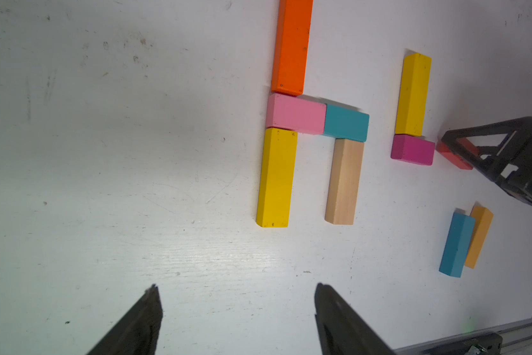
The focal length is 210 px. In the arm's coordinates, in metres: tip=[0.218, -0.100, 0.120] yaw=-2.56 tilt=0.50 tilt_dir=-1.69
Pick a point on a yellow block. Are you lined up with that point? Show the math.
Yellow block: pixel (274, 197)
Going straight down, the gripper lands at: (203, 222)
Offset right in the image ≈ 0.066 m
Offset up in the image ≈ 0.020 m
Image right, in the arm's axes = (cos(yaw), sin(yaw)) = (cos(-2.56), sin(-2.56)) = (-0.836, -0.549)
Image up, in the arm's axes = (-sin(yaw), cos(yaw)) = (0.549, -0.836)
Move = offset right · image right + offset up · image up = 0.066 · (-0.836, -0.549) + 0.020 · (0.549, -0.836) = (-0.044, -0.053) m
Goal = tip + move = (0.218, -0.100) + (-0.044, -0.053) = (0.174, -0.153) m
Length of the move = √((-0.044)² + (-0.053)²) = 0.069 m
Lined up (within 0.02 m)? 0.069 ≥ 0.02, so no
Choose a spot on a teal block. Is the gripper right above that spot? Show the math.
Teal block: pixel (346, 124)
Going straight down, the gripper lands at: (203, 222)
Offset right in the image ≈ 0.149 m
Offset up in the image ≈ 0.088 m
Image right, in the arm's axes = (cos(yaw), sin(yaw)) = (cos(-2.56), sin(-2.56)) = (-0.836, -0.549)
Image up, in the arm's axes = (-sin(yaw), cos(yaw)) = (0.549, -0.836)
Move = offset right · image right + offset up · image up = 0.149 · (-0.836, -0.549) + 0.088 · (0.549, -0.836) = (-0.076, -0.155) m
Goal = tip + move = (0.218, -0.100) + (-0.076, -0.155) = (0.142, -0.255) m
Length of the move = √((-0.076)² + (-0.155)²) = 0.173 m
Lined up (within 0.02 m)? 0.173 ≥ 0.02, so no
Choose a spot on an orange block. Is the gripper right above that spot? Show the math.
Orange block: pixel (290, 40)
Going straight down, the gripper lands at: (203, 222)
Offset right in the image ≈ 0.081 m
Offset up in the image ≈ 0.156 m
Image right, in the arm's axes = (cos(yaw), sin(yaw)) = (cos(-2.56), sin(-2.56)) = (-0.836, -0.549)
Image up, in the arm's axes = (-sin(yaw), cos(yaw)) = (0.549, -0.836)
Move = offset right · image right + offset up · image up = 0.081 · (-0.836, -0.549) + 0.156 · (0.549, -0.836) = (0.018, -0.175) m
Goal = tip + move = (0.218, -0.100) + (0.018, -0.175) = (0.236, -0.275) m
Length of the move = √(0.018² + (-0.175)²) = 0.176 m
Lined up (within 0.02 m)? 0.176 ≥ 0.02, so no
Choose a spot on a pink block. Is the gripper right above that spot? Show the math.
Pink block: pixel (295, 114)
Going straight down, the gripper lands at: (203, 222)
Offset right in the image ≈ 0.086 m
Offset up in the image ≈ 0.093 m
Image right, in the arm's axes = (cos(yaw), sin(yaw)) = (cos(-2.56), sin(-2.56)) = (-0.836, -0.549)
Image up, in the arm's axes = (-sin(yaw), cos(yaw)) = (0.549, -0.836)
Move = offset right · image right + offset up · image up = 0.086 · (-0.836, -0.549) + 0.093 · (0.549, -0.836) = (-0.021, -0.125) m
Goal = tip + move = (0.218, -0.100) + (-0.021, -0.125) = (0.197, -0.225) m
Length of the move = √((-0.021)² + (-0.125)²) = 0.127 m
Lined up (within 0.02 m)? 0.127 ≥ 0.02, so no
